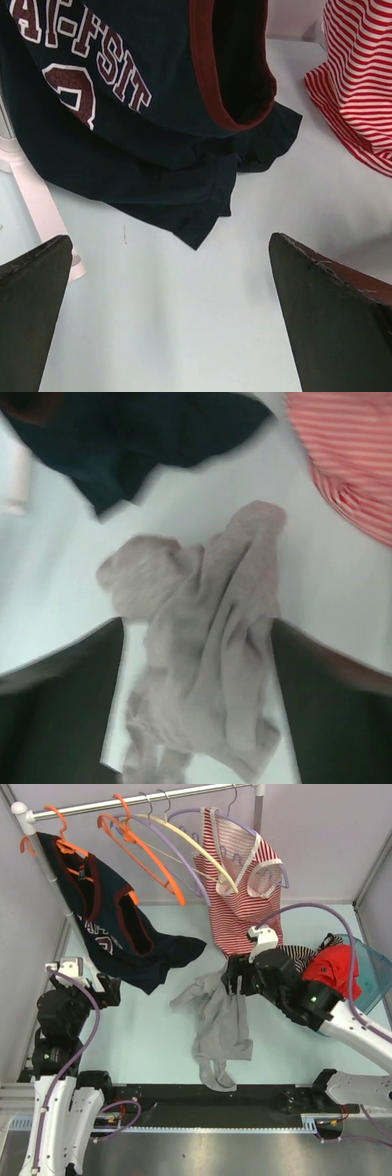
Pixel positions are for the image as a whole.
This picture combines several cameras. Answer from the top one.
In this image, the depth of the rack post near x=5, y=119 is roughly 0.357 meters.
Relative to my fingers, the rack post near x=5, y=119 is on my left.
